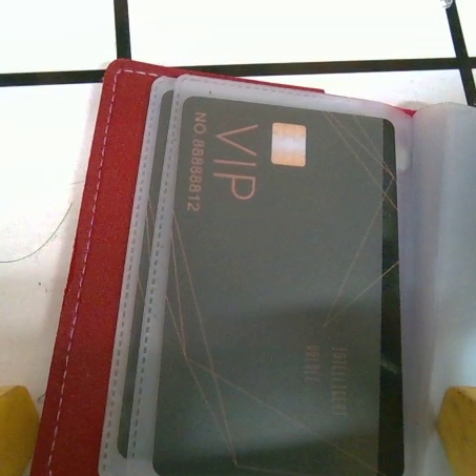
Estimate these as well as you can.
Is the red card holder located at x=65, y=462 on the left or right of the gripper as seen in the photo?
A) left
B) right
A

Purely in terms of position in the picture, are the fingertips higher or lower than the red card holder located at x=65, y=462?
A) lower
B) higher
B

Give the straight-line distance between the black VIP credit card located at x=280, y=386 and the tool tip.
13 mm

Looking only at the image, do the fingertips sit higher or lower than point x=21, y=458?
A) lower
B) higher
B

